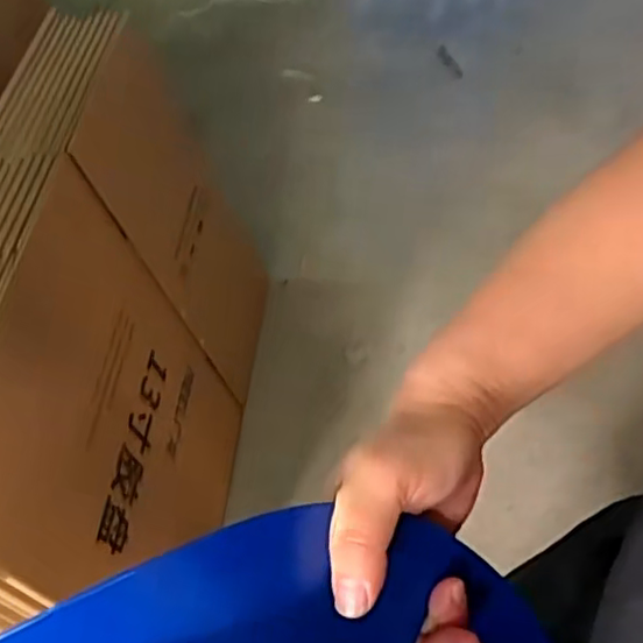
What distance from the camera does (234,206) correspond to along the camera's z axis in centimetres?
167.1

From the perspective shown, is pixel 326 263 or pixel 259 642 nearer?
pixel 259 642

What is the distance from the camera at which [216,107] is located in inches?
68.90

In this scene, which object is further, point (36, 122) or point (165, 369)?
point (165, 369)

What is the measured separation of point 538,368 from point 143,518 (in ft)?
3.07

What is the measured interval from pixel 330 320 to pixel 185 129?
1.712 feet

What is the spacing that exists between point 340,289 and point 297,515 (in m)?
1.43

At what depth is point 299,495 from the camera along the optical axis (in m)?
1.37

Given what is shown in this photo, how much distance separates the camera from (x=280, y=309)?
1704 millimetres

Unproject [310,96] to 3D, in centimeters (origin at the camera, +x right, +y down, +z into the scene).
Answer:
(-3.6, -57.6, 195.7)

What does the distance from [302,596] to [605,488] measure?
50.07 inches

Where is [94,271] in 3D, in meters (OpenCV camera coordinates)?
(-0.327, -0.071, 1.056)

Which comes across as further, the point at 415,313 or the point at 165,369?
the point at 415,313

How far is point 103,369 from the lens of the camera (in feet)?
3.46

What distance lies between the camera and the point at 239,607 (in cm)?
28.2

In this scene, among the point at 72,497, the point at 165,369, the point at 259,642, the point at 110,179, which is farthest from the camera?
the point at 110,179

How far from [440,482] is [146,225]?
4.443 feet

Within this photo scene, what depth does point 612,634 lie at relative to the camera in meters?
0.28

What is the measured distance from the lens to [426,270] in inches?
66.50

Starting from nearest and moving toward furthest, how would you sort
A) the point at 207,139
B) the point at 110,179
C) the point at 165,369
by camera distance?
the point at 165,369 → the point at 110,179 → the point at 207,139

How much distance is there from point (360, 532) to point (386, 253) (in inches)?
56.80

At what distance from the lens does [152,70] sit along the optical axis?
1.49m

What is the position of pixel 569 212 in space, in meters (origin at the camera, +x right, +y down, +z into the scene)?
(0.114, -0.051, 0.371)
